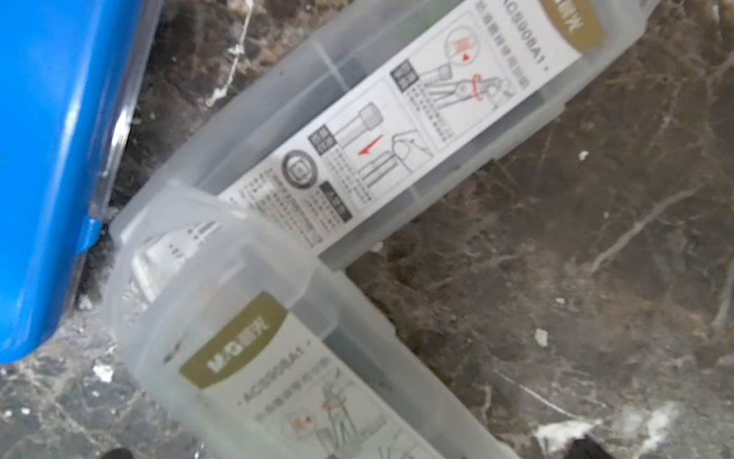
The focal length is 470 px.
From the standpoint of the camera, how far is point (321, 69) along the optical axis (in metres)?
0.10

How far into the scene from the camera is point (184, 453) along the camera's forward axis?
0.14 metres

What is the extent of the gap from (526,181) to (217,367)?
0.09m

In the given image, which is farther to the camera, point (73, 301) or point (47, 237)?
point (73, 301)

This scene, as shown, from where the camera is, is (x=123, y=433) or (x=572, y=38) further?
(x=123, y=433)

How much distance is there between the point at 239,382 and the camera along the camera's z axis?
9.4 centimetres

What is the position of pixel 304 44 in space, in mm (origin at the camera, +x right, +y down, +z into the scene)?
(-15, -42, 110)

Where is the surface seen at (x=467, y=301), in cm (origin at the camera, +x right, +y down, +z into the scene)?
(2.8, 1.8, 13.5)

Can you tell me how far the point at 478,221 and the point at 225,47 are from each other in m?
0.08

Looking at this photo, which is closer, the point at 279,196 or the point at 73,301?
the point at 279,196

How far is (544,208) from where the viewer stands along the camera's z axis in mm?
130

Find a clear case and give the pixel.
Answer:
(335, 424)

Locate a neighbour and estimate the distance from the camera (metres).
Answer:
(407, 90), 0.102 metres

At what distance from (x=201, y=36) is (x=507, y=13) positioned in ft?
0.24

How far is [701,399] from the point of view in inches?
5.79

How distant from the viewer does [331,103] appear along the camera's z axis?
101 millimetres

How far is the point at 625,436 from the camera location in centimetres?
14.9

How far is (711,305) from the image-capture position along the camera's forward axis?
14.0 cm

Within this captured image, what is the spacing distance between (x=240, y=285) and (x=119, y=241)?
4.9cm
